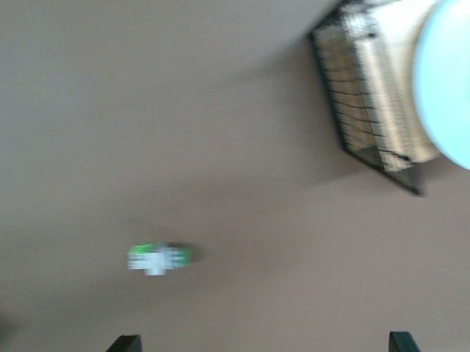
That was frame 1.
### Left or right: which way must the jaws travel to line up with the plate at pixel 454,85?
right

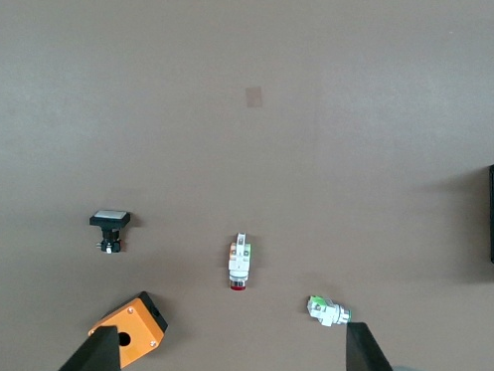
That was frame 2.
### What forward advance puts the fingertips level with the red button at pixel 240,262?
16 inches

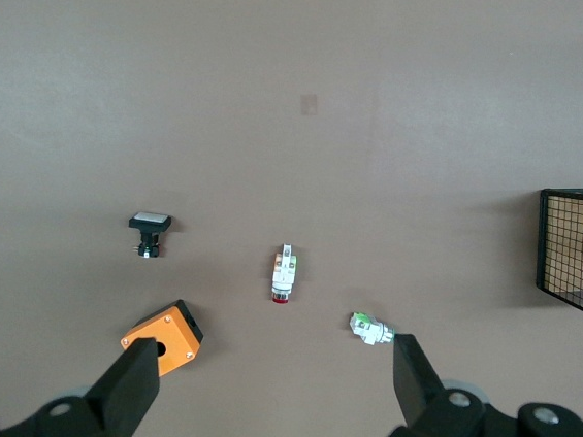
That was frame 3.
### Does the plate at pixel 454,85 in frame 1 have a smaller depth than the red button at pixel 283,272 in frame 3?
yes

